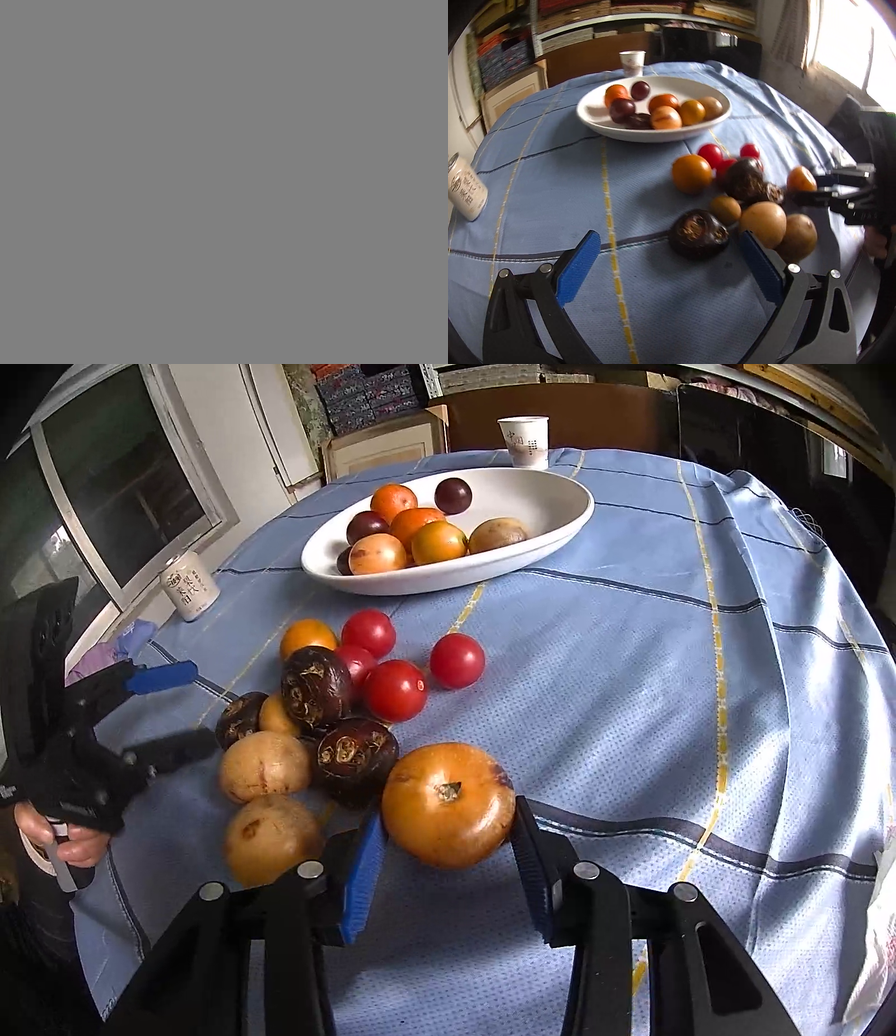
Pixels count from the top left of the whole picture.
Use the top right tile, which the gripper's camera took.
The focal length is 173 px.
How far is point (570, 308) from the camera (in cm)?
9.4
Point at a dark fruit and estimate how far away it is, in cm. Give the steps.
Position in the image: (699, 234)
Opposite edges: (678, 217), (716, 255)
Size in the image = √((716 - 678)² + (255 - 217)²) = 54 px
Real size ≈ 4.2 cm
Distance = focal length × real size / size in the image = 173 × 4.2 / 54 = 13.5 cm
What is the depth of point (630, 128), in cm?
20.3
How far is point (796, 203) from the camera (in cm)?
15.5
